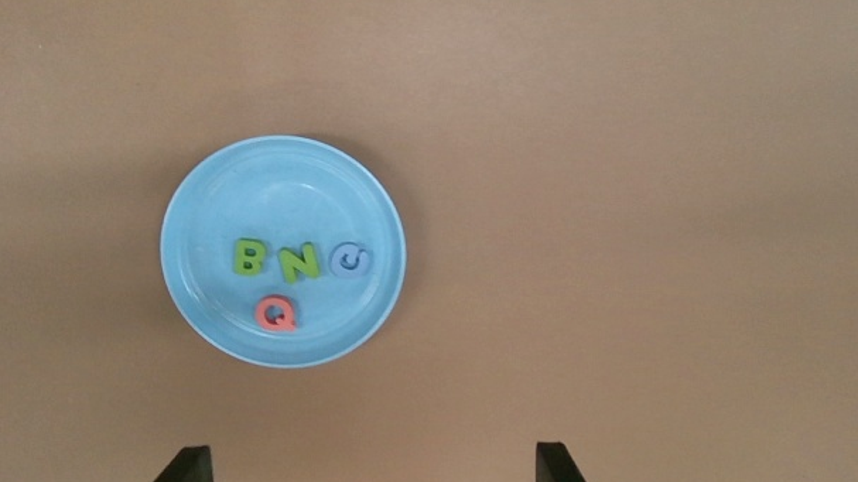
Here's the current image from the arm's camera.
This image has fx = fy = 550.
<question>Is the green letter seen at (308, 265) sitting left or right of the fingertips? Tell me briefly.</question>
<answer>Left, as far as I can tell.</answer>
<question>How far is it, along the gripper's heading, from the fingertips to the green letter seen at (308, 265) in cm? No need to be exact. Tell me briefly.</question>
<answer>Around 31 cm to go.</answer>
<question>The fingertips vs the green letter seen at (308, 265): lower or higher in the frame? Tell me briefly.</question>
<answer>In the frame, the fingertips appear lower than the green letter seen at (308, 265).</answer>
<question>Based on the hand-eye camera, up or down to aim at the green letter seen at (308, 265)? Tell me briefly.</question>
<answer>Up from the camera's view.</answer>
